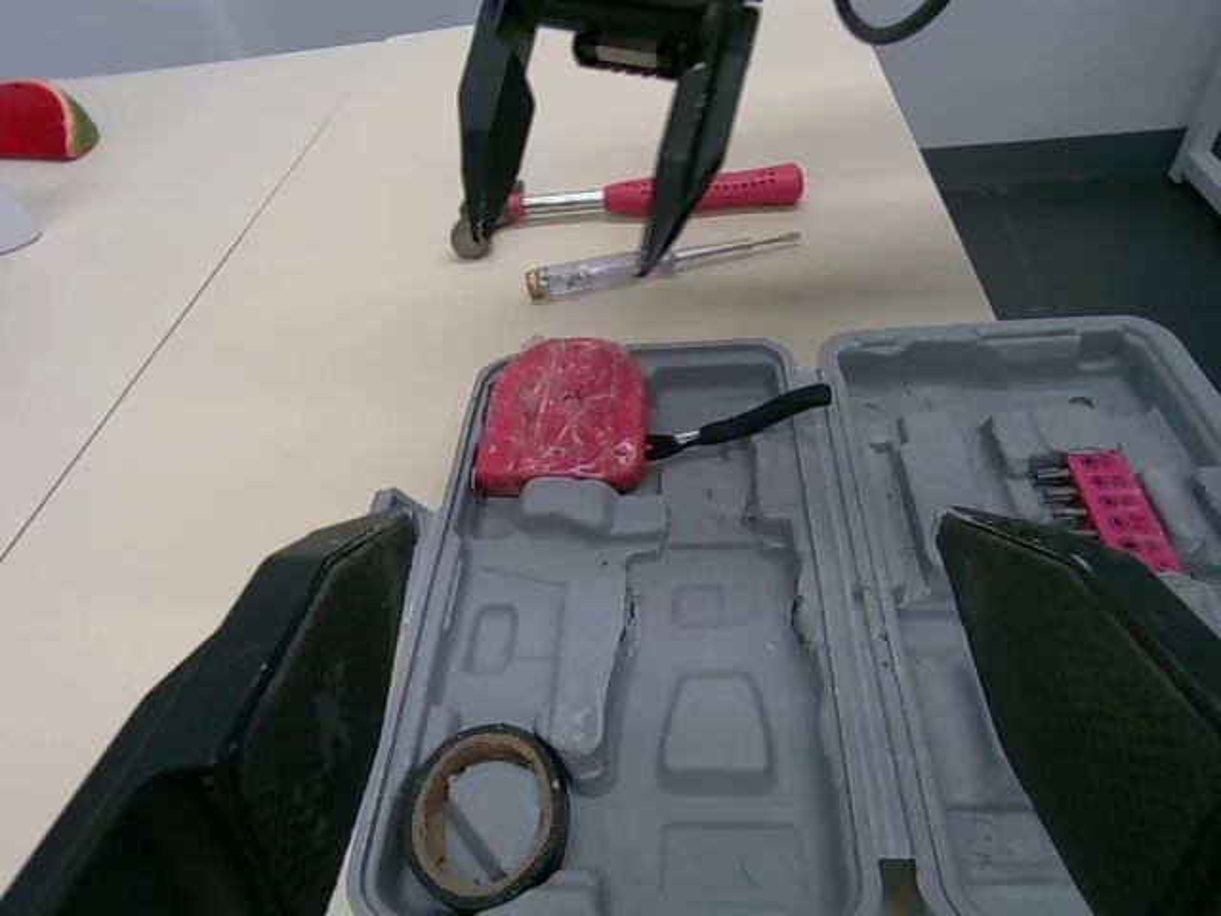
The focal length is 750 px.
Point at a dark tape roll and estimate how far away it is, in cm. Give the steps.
Position in the image: (489, 743)
Opposite edges: (407, 817), (569, 817)
Size in pixels = 569 − 407 = 162 px
Real size ≈ 4.1 cm
Depth = focal length × real size / size in pixels = 750 × 4.1 / 162 = 19.0 cm
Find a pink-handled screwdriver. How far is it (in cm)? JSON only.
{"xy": [773, 186], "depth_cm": 36.7}
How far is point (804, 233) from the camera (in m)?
0.35
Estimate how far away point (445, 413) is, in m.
0.30
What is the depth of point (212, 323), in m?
0.38
